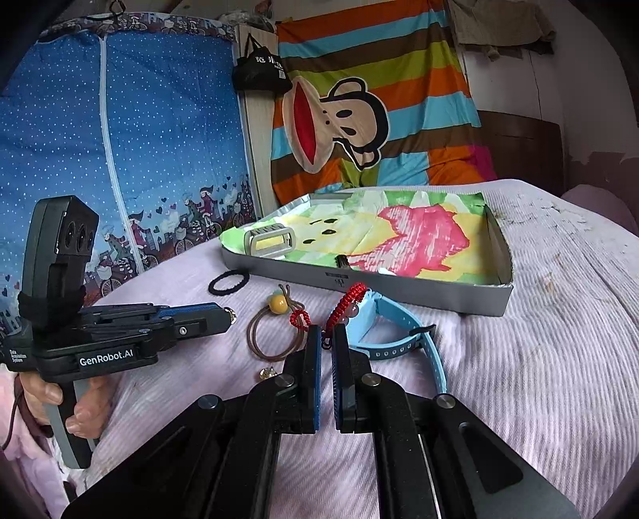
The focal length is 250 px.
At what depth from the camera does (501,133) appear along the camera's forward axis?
40.70 inches

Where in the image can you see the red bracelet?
[345,304]

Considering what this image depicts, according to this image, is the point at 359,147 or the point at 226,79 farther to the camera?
the point at 359,147

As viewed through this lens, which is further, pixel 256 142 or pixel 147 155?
pixel 256 142

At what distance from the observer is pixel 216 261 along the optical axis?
0.336 metres

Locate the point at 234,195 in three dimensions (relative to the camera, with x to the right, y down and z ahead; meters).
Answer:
(-0.433, -0.371, 1.138)

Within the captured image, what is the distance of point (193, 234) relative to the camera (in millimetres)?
955

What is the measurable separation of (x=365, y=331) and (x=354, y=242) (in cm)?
17.1

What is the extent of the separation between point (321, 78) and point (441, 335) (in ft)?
5.716

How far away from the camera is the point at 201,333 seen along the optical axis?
14.7cm

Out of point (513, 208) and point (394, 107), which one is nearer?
point (513, 208)

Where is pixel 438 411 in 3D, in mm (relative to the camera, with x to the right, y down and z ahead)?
(36, 44, 60)

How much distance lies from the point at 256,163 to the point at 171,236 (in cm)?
73.3

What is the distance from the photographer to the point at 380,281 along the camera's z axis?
21.0cm

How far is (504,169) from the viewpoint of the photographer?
1110 mm

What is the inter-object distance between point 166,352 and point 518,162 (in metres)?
1.780

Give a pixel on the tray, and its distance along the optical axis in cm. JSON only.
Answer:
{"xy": [419, 294], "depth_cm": 20.0}

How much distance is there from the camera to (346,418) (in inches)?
2.59

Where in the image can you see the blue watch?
[395, 339]

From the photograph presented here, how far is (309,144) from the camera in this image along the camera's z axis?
1.318m
